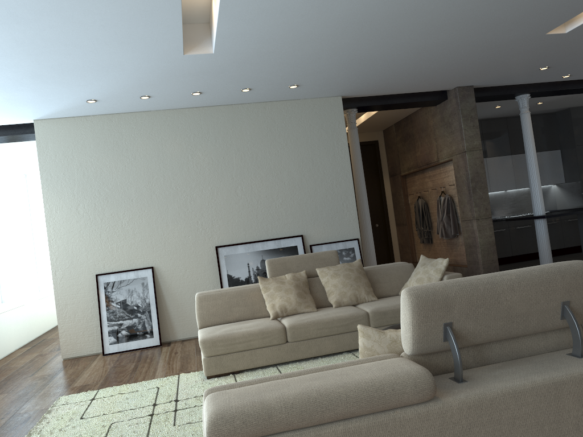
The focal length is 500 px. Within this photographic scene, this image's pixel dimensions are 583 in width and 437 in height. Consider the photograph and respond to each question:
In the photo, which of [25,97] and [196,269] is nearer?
[25,97]

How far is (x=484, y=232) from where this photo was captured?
24.3 ft

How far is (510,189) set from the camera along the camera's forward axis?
34.5 ft

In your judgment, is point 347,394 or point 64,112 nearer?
point 347,394

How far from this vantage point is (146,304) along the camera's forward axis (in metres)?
6.34

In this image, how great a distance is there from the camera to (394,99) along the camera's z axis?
7.54 metres

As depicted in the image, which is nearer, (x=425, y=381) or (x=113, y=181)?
(x=425, y=381)

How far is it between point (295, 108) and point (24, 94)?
3.31m

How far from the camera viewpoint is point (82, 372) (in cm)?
537

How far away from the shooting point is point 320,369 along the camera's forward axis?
187 cm

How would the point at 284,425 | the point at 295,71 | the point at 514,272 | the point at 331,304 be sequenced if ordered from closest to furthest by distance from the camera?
the point at 284,425
the point at 514,272
the point at 331,304
the point at 295,71

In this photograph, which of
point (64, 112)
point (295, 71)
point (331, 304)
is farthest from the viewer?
point (64, 112)

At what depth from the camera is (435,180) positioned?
863 centimetres

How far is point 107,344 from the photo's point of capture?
6.16 meters

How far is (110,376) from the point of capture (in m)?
5.06

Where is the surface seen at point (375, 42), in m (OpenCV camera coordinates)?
(0.86, -1.79, 5.14)

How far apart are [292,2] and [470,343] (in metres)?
3.08

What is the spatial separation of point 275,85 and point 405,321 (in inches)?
188

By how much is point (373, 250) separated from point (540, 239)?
283 cm

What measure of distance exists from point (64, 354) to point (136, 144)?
9.09 feet

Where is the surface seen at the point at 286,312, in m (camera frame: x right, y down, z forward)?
(-0.05, 0.90, 4.88)

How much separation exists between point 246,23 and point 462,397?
3.55 m

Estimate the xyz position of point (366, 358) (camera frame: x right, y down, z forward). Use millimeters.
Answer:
(285, 532, 1923)
